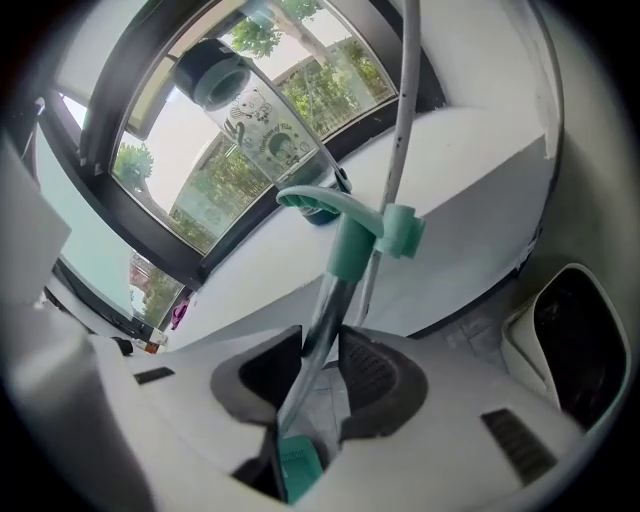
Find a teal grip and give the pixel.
(350, 240)
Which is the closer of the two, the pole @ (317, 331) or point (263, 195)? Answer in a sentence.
The pole @ (317, 331) and point (263, 195) differ in depth, and the closer of them is the pole @ (317, 331).
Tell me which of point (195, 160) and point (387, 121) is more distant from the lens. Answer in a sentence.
Of point (195, 160) and point (387, 121), the one farther from the camera is point (195, 160).
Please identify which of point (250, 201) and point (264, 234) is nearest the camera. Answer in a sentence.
Of point (250, 201) and point (264, 234), nearest the camera position is point (264, 234).
